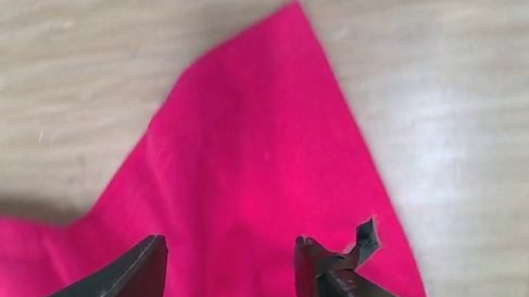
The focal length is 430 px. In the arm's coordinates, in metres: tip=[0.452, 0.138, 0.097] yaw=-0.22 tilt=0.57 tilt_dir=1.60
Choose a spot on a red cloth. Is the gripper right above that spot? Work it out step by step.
Red cloth: pixel (250, 161)
Spot straight below the gripper: (254, 183)
Gap right in the image ≈ -0.003 m
Gap up in the image ≈ 0.012 m
Image right, in the arm's axes = (cos(yaw), sin(yaw)) = (cos(-0.22), sin(-0.22)) = (0.976, -0.218)
Image up, in the arm's axes = (-sin(yaw), cos(yaw)) = (0.218, 0.976)
Move = gap right · image right + gap up · image up = -0.003 · (0.976, -0.218) + 0.012 · (0.218, 0.976) = (0.000, 0.012) m
Goal = tip + move = (0.452, 0.138) + (0.000, 0.012) = (0.452, 0.150) m
Length of the move = √(0.000² + 0.012²) = 0.012 m
Lined up (within 0.02 m)? 0.012 < 0.02, so yes
